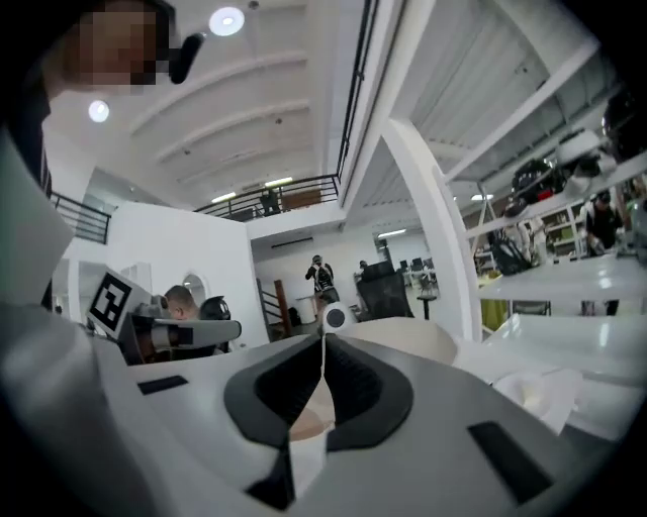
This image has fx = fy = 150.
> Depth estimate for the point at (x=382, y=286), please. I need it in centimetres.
159.7
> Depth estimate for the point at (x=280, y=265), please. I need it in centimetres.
452.7
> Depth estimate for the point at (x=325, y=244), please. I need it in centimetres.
473.0
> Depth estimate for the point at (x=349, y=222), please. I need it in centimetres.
433.9
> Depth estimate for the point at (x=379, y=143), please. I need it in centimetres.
144.4
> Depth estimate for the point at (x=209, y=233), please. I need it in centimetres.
189.6
